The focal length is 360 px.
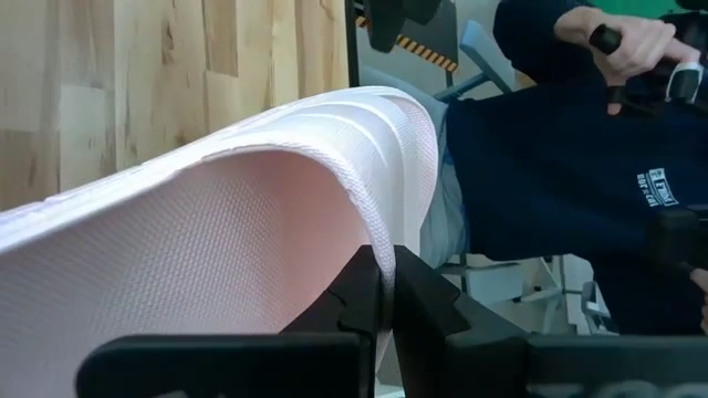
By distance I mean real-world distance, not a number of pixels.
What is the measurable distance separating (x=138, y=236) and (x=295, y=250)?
0.175ft

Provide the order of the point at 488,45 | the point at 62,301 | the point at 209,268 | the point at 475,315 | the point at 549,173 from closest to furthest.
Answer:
the point at 475,315
the point at 62,301
the point at 209,268
the point at 549,173
the point at 488,45

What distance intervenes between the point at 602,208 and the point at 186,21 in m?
0.803

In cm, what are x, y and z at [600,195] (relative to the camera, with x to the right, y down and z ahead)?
(49.8, -1.5, 72.4)

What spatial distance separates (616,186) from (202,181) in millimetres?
817

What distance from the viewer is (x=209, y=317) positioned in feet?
0.440

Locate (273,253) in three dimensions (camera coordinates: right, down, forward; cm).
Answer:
(-3.2, 2.0, 13.8)

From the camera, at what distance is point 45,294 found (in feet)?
0.335

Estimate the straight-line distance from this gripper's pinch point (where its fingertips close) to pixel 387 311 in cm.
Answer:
2.0

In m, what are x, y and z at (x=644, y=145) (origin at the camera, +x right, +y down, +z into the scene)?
(0.544, -0.108, 0.668)

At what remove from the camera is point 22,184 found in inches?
12.70

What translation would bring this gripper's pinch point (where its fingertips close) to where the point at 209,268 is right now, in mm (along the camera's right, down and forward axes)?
(-63, 5, 19)

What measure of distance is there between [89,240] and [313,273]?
0.074 m

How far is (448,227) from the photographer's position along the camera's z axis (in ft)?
3.095

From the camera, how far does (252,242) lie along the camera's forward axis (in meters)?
0.134

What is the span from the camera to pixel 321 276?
0.464ft

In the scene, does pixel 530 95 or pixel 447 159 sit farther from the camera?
pixel 447 159

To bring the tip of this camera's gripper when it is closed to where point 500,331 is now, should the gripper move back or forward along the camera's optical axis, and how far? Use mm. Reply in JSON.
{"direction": "back", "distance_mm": 50}

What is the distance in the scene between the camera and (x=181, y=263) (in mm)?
123

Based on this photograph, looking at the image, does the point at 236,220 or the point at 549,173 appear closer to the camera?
the point at 236,220

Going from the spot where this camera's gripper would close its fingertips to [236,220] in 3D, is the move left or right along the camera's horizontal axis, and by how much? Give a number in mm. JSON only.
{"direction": "left", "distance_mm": 53}

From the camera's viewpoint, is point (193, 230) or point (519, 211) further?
point (519, 211)

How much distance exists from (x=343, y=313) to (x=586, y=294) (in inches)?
99.49

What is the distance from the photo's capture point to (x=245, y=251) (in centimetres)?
13.4

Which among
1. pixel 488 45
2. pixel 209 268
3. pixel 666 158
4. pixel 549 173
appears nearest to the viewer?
pixel 209 268

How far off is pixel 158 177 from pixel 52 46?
0.381 meters

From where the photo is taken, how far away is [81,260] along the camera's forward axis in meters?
0.104
